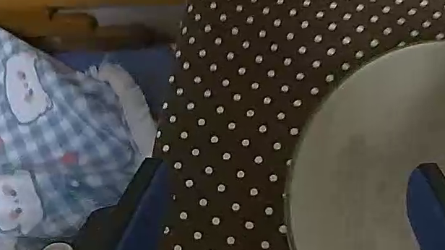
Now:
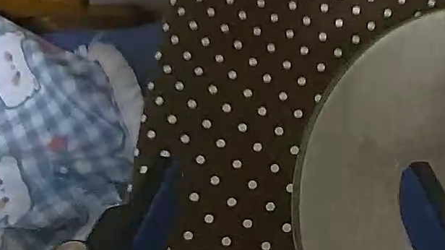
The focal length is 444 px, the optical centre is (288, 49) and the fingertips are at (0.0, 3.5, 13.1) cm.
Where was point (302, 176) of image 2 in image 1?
[293, 185]
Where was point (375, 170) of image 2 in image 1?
[365, 178]
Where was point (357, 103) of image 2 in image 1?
[340, 123]
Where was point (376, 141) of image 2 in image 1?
[365, 154]
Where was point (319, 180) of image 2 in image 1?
[309, 188]
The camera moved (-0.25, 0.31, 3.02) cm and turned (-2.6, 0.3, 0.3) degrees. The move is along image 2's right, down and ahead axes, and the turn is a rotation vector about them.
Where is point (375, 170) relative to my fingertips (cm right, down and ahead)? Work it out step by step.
Match in image 1: (365, 178)
Lens distortion: small
Corrected for the turn = (365, 178) rotated by (2.6, -0.3, -0.3) degrees = (362, 156)
Disparity in y = 156 − 170 = -14 px
Pixels from centre = 156 − 49 = 107 px
Depth = (focal length × move down − pixels from centre × move ahead) ÷ disparity = (444 × 0.31 − 107 × 3.02) ÷ (-14) = (137.64 − 323.14) ÷ (-14) = -185.5 ÷ (-14) = 13.2 cm
Right of the camera ≈ 2.7 cm
Down from the camera ≈ 3.8 cm
From the fingertips = (right, down, depth) − fingertips = (2.7, 3.8, 13.2) − (0.0, 3.5, 13.1) = (2.7, 0.3, 0.1) cm
Between the fingers? maybe
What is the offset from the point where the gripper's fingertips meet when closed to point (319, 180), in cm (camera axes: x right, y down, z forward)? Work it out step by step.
Match in image 1: (309, 188)
Lens distortion: too large to triangulate
Depth ≈ 11.5 cm
Right of the camera = (x − centre x) × depth ÷ focal length = (319 − 288) × 11.5 ÷ 444 = 0.8 cm
Down from the camera = (y − centre y) × depth ÷ focal length = (180 − 49) × 11.5 ÷ 444 = 3.4 cm
From the fingertips = (right, down, depth) − fingertips = (0.8, 3.4, 11.5) − (0.0, 3.5, 13.1) = (0.8, -0.1, -1.6) cm
Between the fingers? yes
